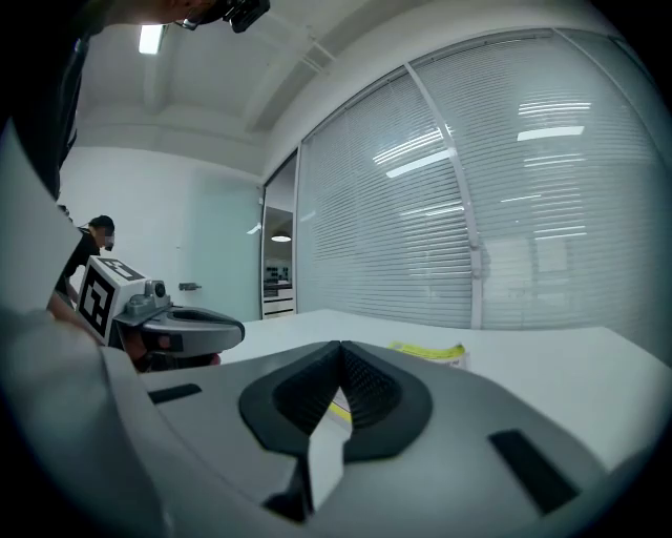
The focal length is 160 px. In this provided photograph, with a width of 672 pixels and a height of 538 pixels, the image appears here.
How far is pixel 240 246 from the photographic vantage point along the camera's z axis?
5.449 ft

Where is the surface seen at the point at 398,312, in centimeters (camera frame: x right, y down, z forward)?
(24.5, 19.7, 61.5)

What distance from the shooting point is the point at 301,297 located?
110.5 centimetres

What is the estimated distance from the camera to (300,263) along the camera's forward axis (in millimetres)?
1127

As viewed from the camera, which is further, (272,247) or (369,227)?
(272,247)

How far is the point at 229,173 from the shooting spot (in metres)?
1.555

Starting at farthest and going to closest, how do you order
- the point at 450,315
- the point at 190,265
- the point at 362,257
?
1. the point at 190,265
2. the point at 362,257
3. the point at 450,315

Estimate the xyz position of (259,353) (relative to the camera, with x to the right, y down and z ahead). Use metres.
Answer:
(-0.210, 0.237, 0.365)

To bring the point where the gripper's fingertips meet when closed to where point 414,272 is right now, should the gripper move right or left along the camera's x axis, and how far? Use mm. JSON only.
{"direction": "right", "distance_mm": 298}

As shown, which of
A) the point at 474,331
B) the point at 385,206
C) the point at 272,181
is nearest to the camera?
the point at 474,331

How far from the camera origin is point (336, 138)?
36.36 inches

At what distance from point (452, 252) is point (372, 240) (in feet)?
1.126

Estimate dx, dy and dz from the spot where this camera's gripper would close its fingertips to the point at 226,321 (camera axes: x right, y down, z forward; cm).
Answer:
(-11.2, 0.6, 3.5)

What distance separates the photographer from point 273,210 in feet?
7.317

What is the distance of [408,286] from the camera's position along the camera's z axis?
0.591 m

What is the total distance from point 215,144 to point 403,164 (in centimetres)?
228.8

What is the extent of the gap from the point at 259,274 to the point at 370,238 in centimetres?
156.3

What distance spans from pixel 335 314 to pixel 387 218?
20.68 inches

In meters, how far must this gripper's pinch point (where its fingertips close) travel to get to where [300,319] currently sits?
0.653

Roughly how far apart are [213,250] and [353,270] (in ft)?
5.136

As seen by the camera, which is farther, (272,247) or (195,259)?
(272,247)

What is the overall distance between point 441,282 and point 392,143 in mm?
674

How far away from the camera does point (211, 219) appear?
4.671ft

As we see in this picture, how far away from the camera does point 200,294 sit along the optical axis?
1316 millimetres

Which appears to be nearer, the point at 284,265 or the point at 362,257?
the point at 362,257

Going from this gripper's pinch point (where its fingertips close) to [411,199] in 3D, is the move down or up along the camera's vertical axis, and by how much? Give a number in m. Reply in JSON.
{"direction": "up", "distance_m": 0.321}

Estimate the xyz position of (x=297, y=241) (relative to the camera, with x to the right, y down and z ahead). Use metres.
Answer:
(-0.310, -0.178, 1.169)
